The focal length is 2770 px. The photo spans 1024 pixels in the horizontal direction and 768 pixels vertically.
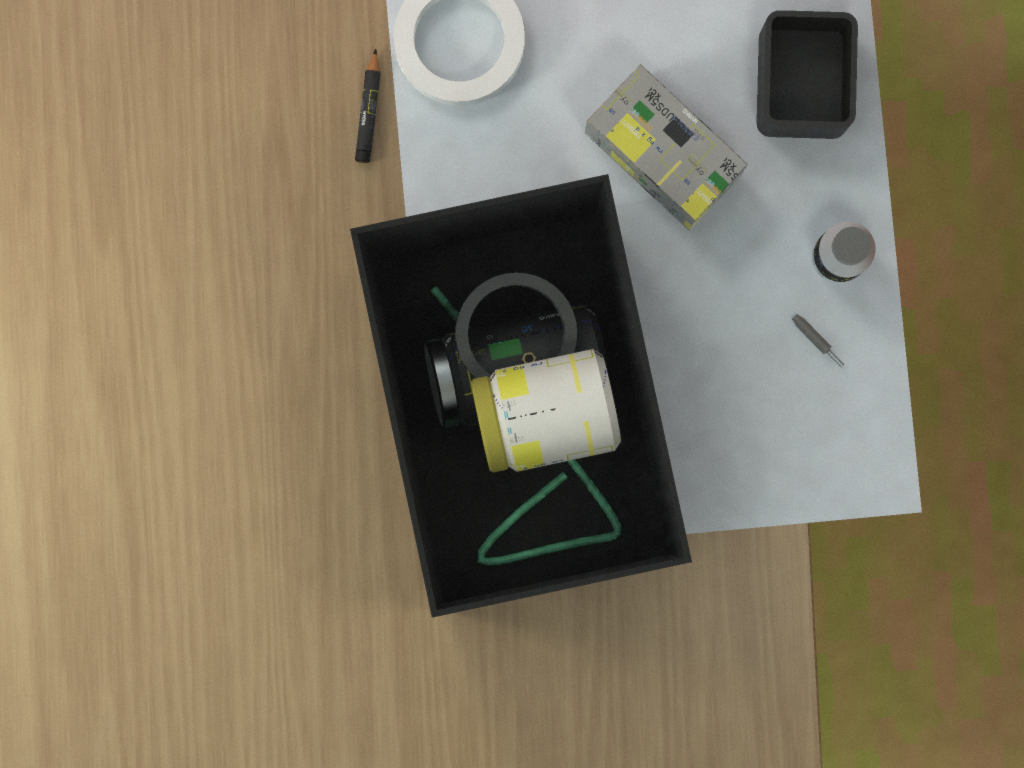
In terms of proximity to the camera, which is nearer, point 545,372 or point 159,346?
point 545,372

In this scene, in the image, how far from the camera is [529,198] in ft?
6.92

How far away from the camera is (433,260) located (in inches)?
91.18

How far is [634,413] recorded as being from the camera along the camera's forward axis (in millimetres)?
2309

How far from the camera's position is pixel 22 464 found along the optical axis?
2.31m

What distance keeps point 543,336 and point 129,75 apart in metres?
0.43

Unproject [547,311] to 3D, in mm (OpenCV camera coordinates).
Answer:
(28, -58, 2227)

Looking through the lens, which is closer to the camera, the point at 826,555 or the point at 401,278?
the point at 401,278

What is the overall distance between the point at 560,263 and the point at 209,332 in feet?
0.98

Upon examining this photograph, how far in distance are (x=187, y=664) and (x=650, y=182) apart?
55.2 cm

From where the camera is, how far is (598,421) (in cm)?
209.0

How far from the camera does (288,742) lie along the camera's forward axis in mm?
2298

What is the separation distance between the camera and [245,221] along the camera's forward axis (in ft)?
7.62

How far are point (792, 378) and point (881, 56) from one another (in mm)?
856

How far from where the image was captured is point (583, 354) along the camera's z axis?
2.11 meters

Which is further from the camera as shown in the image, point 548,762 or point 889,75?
point 889,75

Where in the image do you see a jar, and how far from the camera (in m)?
(546, 412), 2.087 m

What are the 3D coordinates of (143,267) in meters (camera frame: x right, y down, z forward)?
(-0.308, -0.097, 2.319)
